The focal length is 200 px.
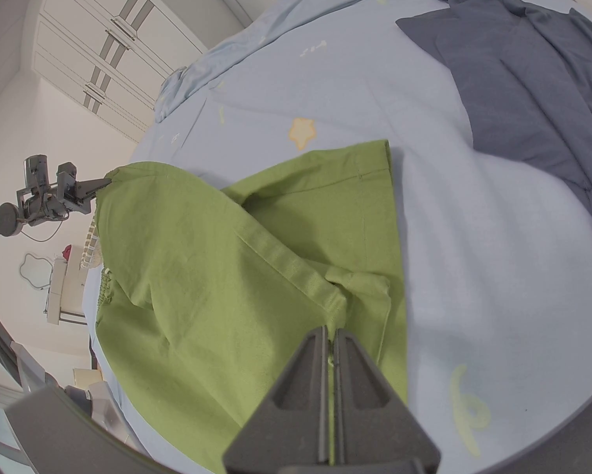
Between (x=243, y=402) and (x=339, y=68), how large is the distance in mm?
340

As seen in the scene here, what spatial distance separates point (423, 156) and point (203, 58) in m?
0.908

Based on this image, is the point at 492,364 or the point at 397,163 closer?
the point at 492,364

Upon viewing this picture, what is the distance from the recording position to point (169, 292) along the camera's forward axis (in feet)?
0.563

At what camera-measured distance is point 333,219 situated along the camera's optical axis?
0.425ft

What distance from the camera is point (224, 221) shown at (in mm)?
150

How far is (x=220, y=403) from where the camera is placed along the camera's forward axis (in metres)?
0.122

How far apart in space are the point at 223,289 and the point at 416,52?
0.303 metres

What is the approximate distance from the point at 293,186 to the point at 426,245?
10.3cm

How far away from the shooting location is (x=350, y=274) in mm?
107

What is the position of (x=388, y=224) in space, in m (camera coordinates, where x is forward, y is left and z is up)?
(0.110, -0.054, 0.007)

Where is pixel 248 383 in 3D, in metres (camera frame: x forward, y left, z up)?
(0.107, 0.031, -0.087)

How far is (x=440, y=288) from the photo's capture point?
0.087 metres

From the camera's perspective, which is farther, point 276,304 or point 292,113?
point 292,113

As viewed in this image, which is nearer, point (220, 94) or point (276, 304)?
point (276, 304)

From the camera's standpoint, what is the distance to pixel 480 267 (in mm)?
78

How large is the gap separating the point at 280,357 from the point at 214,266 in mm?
89

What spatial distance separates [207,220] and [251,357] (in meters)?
0.115

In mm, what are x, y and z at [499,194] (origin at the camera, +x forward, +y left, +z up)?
(80, -117, 24)

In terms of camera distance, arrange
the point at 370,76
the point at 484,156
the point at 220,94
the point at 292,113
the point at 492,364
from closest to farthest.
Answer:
the point at 492,364, the point at 484,156, the point at 370,76, the point at 292,113, the point at 220,94

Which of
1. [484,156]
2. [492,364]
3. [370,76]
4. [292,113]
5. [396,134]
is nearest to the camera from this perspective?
[492,364]

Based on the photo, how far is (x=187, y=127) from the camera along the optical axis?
0.434 meters

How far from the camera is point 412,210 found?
10.8 centimetres
